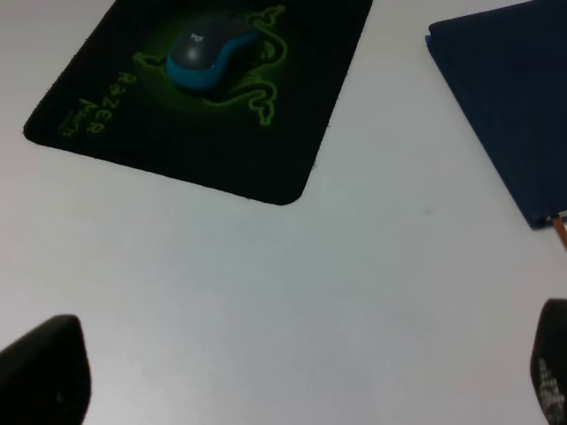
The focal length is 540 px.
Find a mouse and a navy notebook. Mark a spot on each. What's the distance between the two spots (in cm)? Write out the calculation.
Mouse: at (204, 49), depth ~ 45.0 cm
Navy notebook: at (500, 57), depth ~ 46.1 cm
Difference in the image plane ~ 25.1 cm
Depth difference = 46.1 - 45.0 = 1.1 cm
Distance = sqrt(difference in the image plane**2 + depth difference**2) = sqrt(25.1**2 + 1.1**2) = 25.1 cm
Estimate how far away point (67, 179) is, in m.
0.431
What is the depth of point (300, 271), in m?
0.380
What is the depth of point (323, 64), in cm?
48.5
